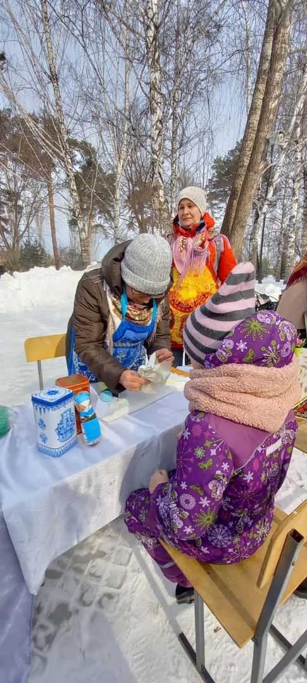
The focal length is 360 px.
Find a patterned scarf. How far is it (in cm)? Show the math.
Pixel: (192, 245)
Opposite edges: (178, 285), (204, 213)
Span in the image = sqrt((204 - 178)^2 + (285 - 213)^2) = 77 px
Actual span ≈ 42.5 cm
Depth = focal length * actual span / span in the image = 360 * 42.5 / 77 = 198.7 cm
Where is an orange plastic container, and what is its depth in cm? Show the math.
Pixel: (76, 389)
Opposite edges: (73, 375), (81, 432)
Span in the image = sqrt((81 - 73)^2 + (432 - 375)^2) = 58 px
Actual span ≈ 17.5 cm
Depth = focal length * actual span / span in the image = 360 * 17.5 / 58 = 108.6 cm
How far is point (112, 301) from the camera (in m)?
1.37
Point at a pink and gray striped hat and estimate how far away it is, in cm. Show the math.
Pixel: (220, 313)
Opposite edges: (188, 355), (253, 266)
Span in the image = sqrt((253 - 188)^2 + (355 - 266)^2) = 110 px
Actual span ≈ 25.5 cm
Depth = focal length * actual span / span in the image = 360 * 25.5 / 110 = 83.5 cm
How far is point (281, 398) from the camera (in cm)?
83.7
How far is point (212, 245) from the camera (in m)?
2.03
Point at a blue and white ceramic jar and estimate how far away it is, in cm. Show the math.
Pixel: (54, 420)
Opposite edges: (52, 386), (57, 457)
Span in the image = sqrt((57 - 52)^2 + (457 - 386)^2) = 71 px
Actual span ≈ 18.9 cm
Depth = focal length * actual span / span in the image = 360 * 18.9 / 71 = 95.8 cm
